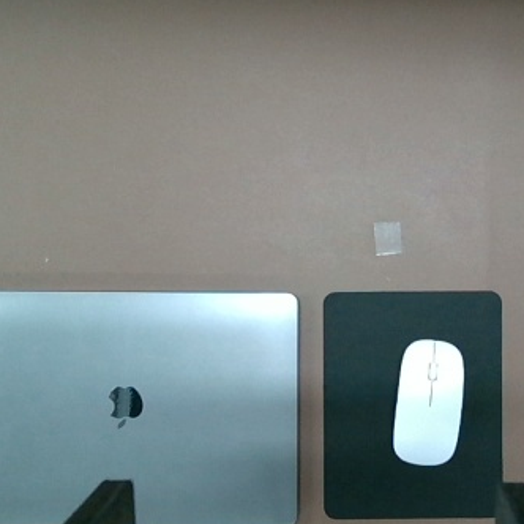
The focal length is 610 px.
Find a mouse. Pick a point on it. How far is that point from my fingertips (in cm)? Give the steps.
Where the fingertips would meet: pixel (316, 497), depth ≈ 16.4 cm
Mouse: pixel (430, 396), depth ≈ 55.6 cm
Forward = object depth - fingertip depth = 55.6 - 16.4 = 39.2 cm
Right of the fingertips ≈ 7.8 cm
Down from the fingertips ≈ 5.7 cm
Total distance = sqrt(forward^2 + right^2 + down^2) = sqrt(39.2^2 + 7.8^2 + 5.7^2) = 40.4 cm
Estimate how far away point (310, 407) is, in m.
0.56
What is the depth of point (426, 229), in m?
0.56
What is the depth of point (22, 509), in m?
0.55
